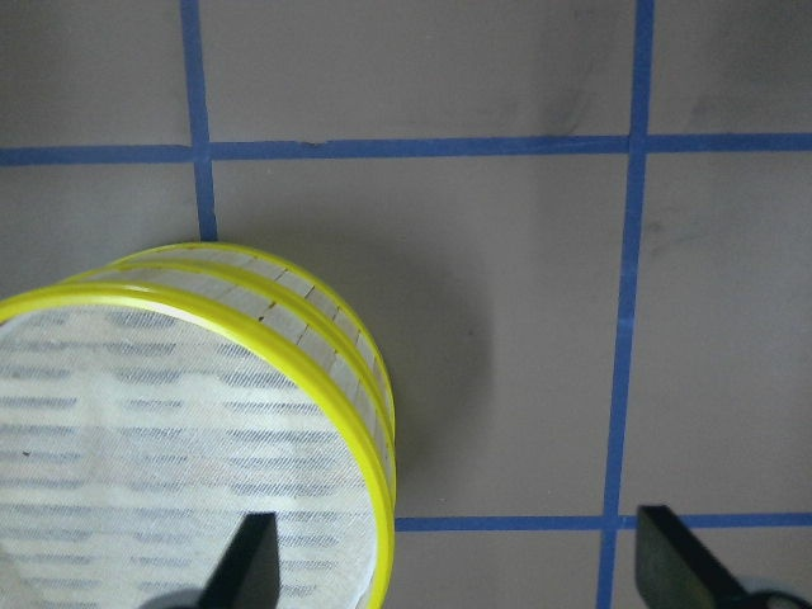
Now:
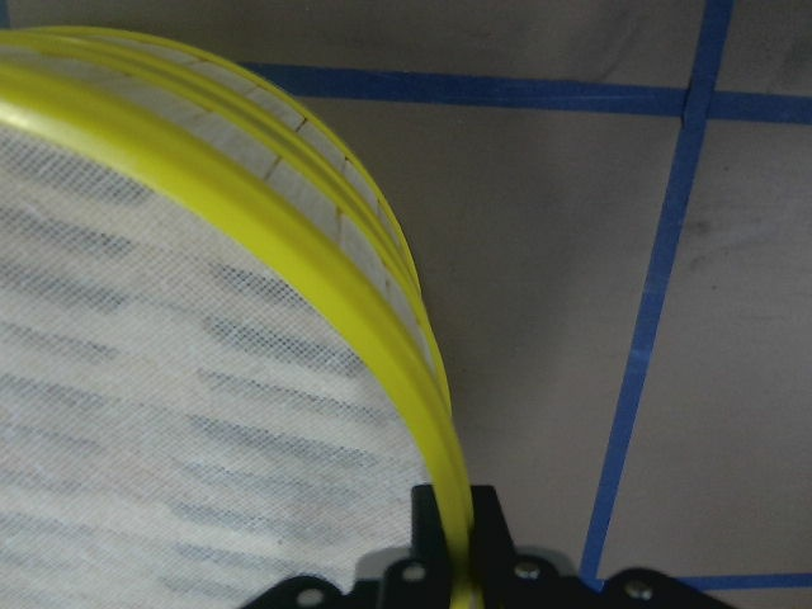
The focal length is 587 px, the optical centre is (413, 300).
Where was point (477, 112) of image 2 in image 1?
[490, 160]
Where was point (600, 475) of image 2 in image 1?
[609, 422]
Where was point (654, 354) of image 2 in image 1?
[635, 322]
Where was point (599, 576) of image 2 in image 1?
[620, 512]
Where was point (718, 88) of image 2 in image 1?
[650, 132]
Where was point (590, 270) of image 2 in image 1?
[579, 262]
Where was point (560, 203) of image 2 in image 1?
[552, 216]
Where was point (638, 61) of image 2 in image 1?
[593, 120]
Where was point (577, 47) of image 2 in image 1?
[551, 115]
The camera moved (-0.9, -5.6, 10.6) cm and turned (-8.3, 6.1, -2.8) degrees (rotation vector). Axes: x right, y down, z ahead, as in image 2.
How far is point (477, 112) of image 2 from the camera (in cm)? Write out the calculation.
In image 1: (490, 160)
Lens distortion: small
With the camera's turn undone = (490, 160) rotated by (8.3, -6.1, 2.8) degrees = (438, 71)
Parallax in y = 71 − 112 = -41 px
Pixels from centre = 71 − 300 = -229 px
Depth = (focal length × move down − pixels from centre × move ahead) / parallax = (587 × (-5.6) − (-229) × 10.6) / (-41) = (-3287.2 − (-2427.4)) / (-41) = -859.8 / (-41) = 21.0 cm
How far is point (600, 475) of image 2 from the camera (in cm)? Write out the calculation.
In image 1: (609, 422)
Lens distortion: small
With the camera's turn undone = (609, 422) rotated by (8.3, -6.1, 2.8) degrees = (535, 341)
Parallax in y = 341 − 475 = -134 px
Pixels from centre = 341 − 300 = 41 px
Depth = (focal length × move down − pixels from centre × move ahead) / parallax = (587 × (-5.6) − 41 × 10.6) / (-134) = (-3287.2 − 434.6) / (-134) = -3721.8 / (-134) = 27.8 cm
